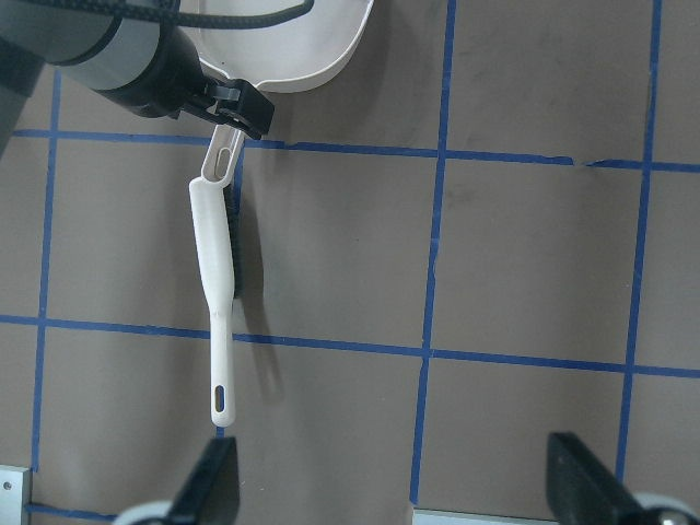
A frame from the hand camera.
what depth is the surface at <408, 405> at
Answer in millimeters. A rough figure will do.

613 mm

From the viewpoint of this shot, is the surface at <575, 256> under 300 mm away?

No

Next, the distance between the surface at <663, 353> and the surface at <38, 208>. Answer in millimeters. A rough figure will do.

781 mm

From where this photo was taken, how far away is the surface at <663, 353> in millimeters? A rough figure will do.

591 mm

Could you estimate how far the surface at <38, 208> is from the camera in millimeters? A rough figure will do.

642 mm

